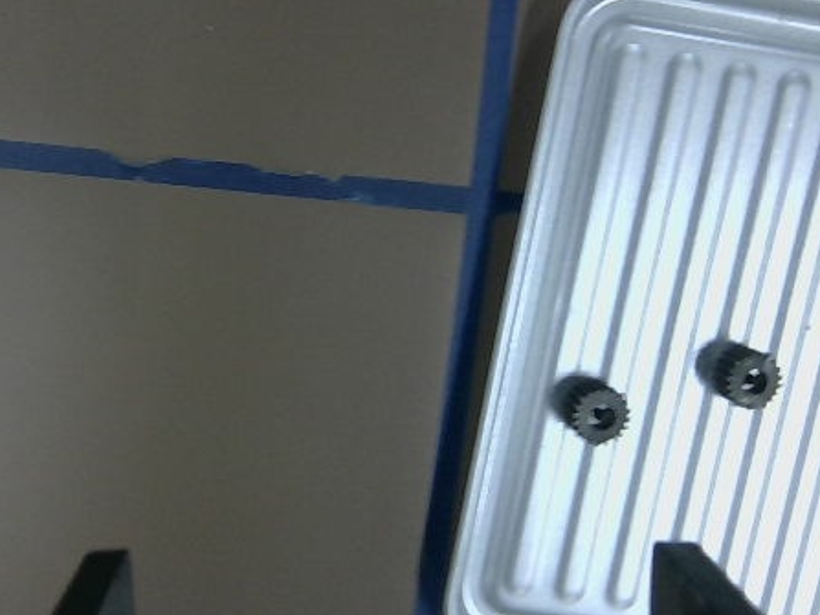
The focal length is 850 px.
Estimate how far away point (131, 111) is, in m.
0.305
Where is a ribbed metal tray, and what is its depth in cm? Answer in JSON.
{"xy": [716, 195], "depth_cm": 31.2}
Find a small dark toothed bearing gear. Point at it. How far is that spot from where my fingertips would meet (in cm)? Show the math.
Where the fingertips would meet: at (385, 566), depth: about 16.0 cm
Small dark toothed bearing gear: at (595, 406), depth: about 30.9 cm
Ahead = object depth - fingertip depth = 30.9 - 16.0 = 14.9 cm
Right of the fingertips: about 8.7 cm
Down from the fingertips: about -0.4 cm
Total distance = sqrt(ahead^2 + right^2 + down^2) = sqrt(14.9^2 + 8.7^2 + (-0.4)^2) = 17.3 cm
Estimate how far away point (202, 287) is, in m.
0.313
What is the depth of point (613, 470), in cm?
32.4
